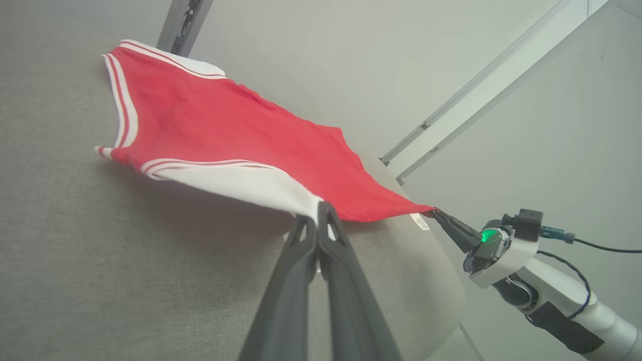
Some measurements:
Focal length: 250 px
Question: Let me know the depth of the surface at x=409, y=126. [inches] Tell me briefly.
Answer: The surface at x=409, y=126 sits 43.9 inches from the camera.

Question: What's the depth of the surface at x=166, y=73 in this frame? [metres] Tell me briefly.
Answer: In this image, the depth of the surface at x=166, y=73 is roughly 0.286 metres.

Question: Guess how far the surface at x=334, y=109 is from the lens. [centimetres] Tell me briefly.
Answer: Looking through the camera, the surface at x=334, y=109 is about 89.3 centimetres away.

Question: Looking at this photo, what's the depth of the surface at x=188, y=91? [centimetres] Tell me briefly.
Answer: From the lens, the surface at x=188, y=91 is about 28.2 centimetres away.

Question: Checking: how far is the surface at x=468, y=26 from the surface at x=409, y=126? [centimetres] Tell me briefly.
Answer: Going straight from the surface at x=468, y=26 to the surface at x=409, y=126 covers 41.7 centimetres.

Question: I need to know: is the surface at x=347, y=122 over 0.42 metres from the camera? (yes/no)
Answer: yes

